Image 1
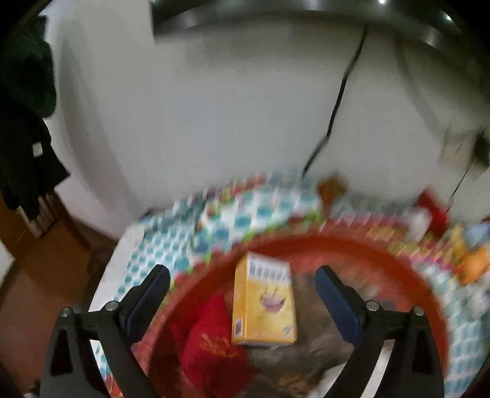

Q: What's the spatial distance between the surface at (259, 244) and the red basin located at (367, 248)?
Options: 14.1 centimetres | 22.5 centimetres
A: 14.1 centimetres
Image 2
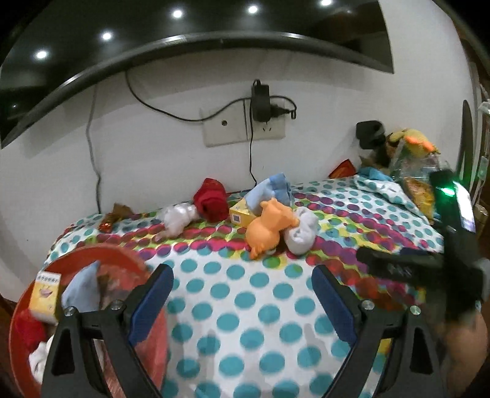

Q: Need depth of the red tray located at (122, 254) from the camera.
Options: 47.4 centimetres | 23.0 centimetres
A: 23.0 centimetres
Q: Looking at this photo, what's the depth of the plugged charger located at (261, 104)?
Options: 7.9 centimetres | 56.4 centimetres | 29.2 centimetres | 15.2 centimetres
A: 29.2 centimetres
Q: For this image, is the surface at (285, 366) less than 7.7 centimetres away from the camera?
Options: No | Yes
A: No
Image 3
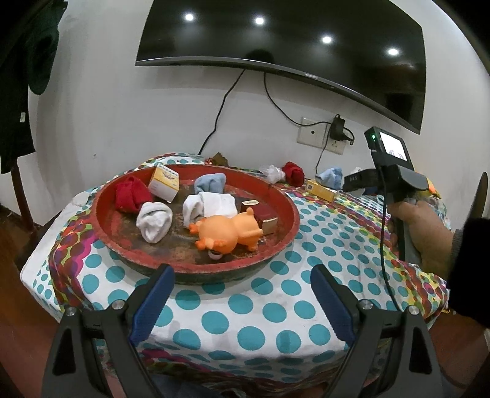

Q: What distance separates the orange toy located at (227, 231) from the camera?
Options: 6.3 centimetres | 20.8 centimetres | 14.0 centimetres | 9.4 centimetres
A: 20.8 centimetres
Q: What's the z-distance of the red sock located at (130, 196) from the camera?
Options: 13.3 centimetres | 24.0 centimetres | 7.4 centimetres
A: 24.0 centimetres
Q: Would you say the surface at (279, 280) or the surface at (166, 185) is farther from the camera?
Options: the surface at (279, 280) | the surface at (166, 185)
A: the surface at (166, 185)
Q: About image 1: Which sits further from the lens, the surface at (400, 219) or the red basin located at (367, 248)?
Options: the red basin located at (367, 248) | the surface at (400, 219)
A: the surface at (400, 219)
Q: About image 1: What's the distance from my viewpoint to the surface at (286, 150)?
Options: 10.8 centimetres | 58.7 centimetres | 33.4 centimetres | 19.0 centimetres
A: 33.4 centimetres
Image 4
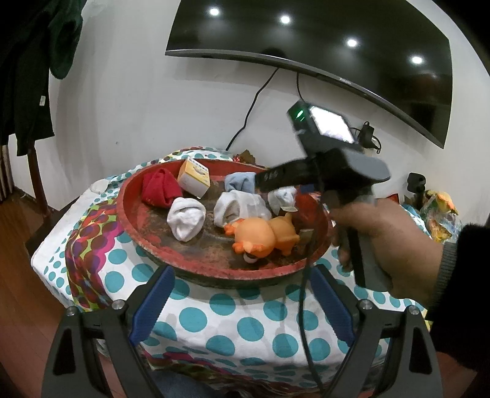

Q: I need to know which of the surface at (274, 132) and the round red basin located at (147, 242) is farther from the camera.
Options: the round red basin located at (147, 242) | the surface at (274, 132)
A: the surface at (274, 132)
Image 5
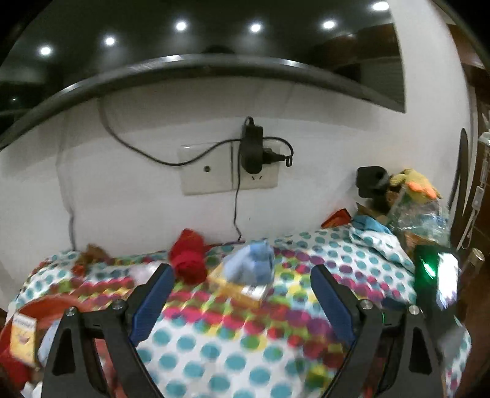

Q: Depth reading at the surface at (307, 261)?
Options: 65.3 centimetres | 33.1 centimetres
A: 33.1 centimetres
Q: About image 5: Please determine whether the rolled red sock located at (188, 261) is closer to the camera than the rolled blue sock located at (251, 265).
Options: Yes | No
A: No
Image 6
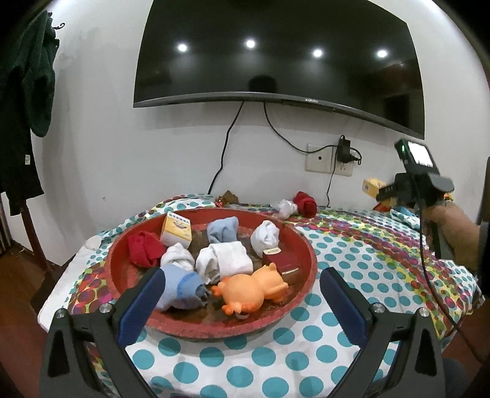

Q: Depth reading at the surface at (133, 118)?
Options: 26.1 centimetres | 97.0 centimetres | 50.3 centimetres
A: 50.3 centimetres
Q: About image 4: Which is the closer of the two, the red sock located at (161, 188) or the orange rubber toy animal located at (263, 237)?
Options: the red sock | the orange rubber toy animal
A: the orange rubber toy animal
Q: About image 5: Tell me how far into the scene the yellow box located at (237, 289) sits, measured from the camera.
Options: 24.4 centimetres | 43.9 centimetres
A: 24.4 centimetres
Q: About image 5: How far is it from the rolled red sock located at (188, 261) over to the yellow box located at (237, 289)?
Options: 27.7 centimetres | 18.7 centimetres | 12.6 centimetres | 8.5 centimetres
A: 8.5 centimetres
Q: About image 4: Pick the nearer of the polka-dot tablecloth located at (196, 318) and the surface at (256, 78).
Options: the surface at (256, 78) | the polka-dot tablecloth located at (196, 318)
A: the polka-dot tablecloth located at (196, 318)
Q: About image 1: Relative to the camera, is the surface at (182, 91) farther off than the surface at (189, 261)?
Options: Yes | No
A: Yes
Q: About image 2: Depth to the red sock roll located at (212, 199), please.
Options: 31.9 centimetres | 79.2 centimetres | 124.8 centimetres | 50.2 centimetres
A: 31.9 centimetres
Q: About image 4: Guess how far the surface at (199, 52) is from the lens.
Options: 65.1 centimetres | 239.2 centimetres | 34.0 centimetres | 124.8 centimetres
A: 34.0 centimetres
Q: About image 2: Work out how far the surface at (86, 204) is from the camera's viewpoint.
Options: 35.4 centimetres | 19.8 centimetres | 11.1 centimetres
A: 35.4 centimetres
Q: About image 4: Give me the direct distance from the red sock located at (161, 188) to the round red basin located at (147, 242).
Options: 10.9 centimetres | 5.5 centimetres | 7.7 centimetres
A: 10.9 centimetres
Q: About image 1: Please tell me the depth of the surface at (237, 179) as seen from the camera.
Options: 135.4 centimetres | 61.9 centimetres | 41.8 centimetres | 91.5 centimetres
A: 41.8 centimetres
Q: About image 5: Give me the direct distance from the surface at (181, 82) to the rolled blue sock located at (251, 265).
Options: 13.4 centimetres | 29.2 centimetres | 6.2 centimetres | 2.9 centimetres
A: 29.2 centimetres
